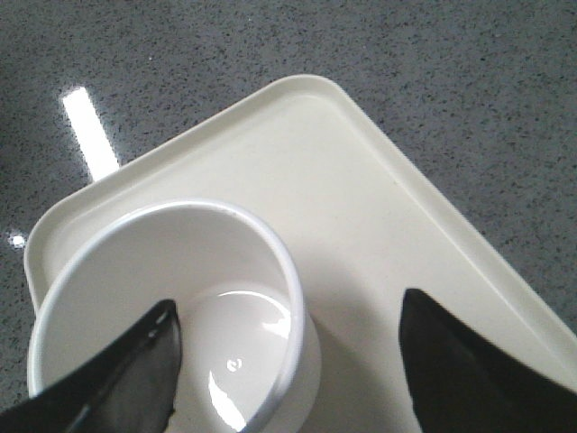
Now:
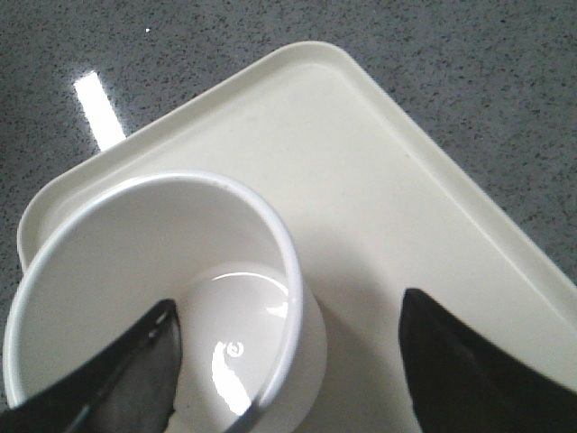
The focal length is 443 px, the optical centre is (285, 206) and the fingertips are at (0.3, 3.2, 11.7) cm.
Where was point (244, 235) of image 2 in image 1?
[246, 257]
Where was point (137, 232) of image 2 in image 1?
[148, 253]
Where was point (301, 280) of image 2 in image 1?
[302, 299]
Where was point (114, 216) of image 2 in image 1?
[128, 239]
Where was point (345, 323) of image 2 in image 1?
[339, 338]
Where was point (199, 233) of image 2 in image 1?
[204, 254]
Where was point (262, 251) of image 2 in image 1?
[262, 271]
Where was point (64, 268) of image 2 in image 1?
[82, 287]
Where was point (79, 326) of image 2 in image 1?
[94, 340]
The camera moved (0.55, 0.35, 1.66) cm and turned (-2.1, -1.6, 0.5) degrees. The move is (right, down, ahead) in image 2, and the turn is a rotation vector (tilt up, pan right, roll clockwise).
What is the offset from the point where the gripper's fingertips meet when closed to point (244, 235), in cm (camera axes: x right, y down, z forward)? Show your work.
Same point in image 1: (246, 257)
Lens distortion: small
With the camera's turn undone = (246, 257) rotated by (2.1, 1.6, -0.5) degrees = (259, 241)
Shift in x = 259 - 244 = 15 px
Pixels from centre = 259 - 285 = -26 px
Depth = (focal length * move right - pixels from centre * move ahead) / shift = (443 * 0.55 - (-26) * 1.66) / 15 = (243.65 - (-43.16)) / 15 = 286.81 / 15 = 19.1 cm
Right of the camera = (x - centre x) * depth / focal length = (244 - 285) * 19.1 / 443 = -1.8 cm
Down from the camera = (y - centre y) * depth / focal length = (235 - 206) * 19.1 / 443 = 1.3 cm
From the fingertips = (right, down, depth) - fingertips = (-1.8, 1.3, 19.1) - (0.3, 3.2, 11.7) = (-2.1, -1.9, 7.4) cm
Between the fingers? no
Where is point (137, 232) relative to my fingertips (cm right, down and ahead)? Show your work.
Same point in image 1: (148, 253)
Lens distortion: small
With the camera's turn undone = (148, 253) rotated by (2.1, 1.6, -0.5) degrees = (162, 237)
Shift in x = 162 - 137 = 25 px
Pixels from centre = 162 - 285 = -123 px
Depth = (focal length * move right - pixels from centre * move ahead) / shift = (443 * 0.55 - (-123) * 1.66) / 25 = (243.65 - (-204.18)) / 25 = 447.83 / 25 = 17.9 cm
Right of the camera = (x - centre x) * depth / focal length = (137 - 285) * 17.9 / 443 = -6.0 cm
Down from the camera = (y - centre y) * depth / focal length = (232 - 206) * 17.9 / 443 = 1.1 cm
From the fingertips = (right, down, depth) - fingertips = (-6.0, 1.1, 17.9) - (0.3, 3.2, 11.7) = (-6.3, -2.1, 6.2) cm
Between the fingers? no
